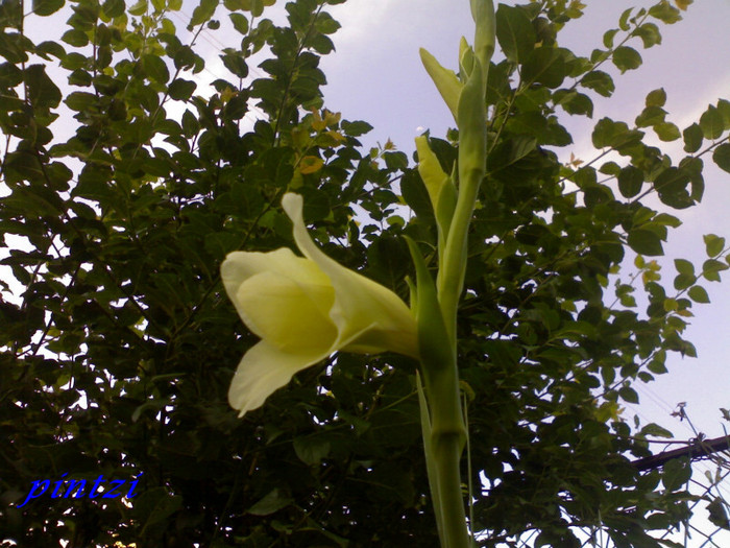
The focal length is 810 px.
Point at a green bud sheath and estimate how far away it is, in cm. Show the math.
Pixel: (437, 188)
Edge pixels: (423, 136), (439, 260)
Size in the image = sqrt((439 - 423)^2 + (260 - 136)^2) = 125 px
True size ≈ 6.9 cm
Distance from the camera = focal length * true size / size in the image = 810 * 6.9 / 125 = 44.7 cm
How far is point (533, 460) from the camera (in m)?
0.773
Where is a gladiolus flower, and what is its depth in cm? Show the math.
Pixel: (307, 312)
Edge pixels: (242, 316), (407, 306)
Size in the image = sqrt((407 - 242)^2 + (316 - 306)^2) = 165 px
True size ≈ 7.9 cm
Distance from the camera = focal length * true size / size in the image = 810 * 7.9 / 165 = 38.8 cm
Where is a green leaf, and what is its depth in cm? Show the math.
Pixel: (514, 32)
Edge pixels: (507, 5), (522, 62)
Size in the image = sqrt((522 - 507)^2 + (62 - 5)^2) = 59 px
True size ≈ 4.7 cm
Distance from the camera = focal length * true size / size in the image = 810 * 4.7 / 59 = 64.5 cm
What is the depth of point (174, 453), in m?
0.604
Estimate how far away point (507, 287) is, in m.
0.735
